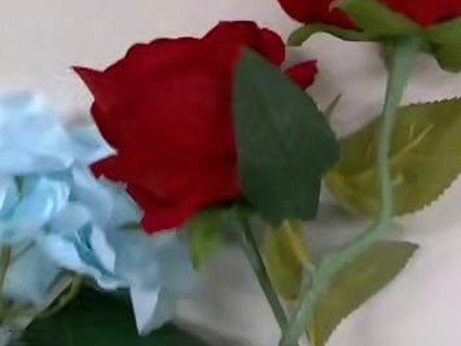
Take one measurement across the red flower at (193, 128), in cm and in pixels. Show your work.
True size ≈ 5.8 cm
Edge pixels: (170, 40), (213, 204)
Size in pixels = √((213 - 170)² + (204 - 40)²) = 170 px
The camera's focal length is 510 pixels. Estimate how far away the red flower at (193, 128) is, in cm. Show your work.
Depth = focal length · true size / size in pixels = 510 · 5.8 / 170 = 17.4 cm
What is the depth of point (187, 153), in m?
0.165
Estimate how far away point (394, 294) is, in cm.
21.0
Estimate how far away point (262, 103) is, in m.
0.146
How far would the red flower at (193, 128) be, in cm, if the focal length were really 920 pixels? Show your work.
Depth = focal length · true size / size in pixels = 920 · 5.8 / 170 = 31.4 cm
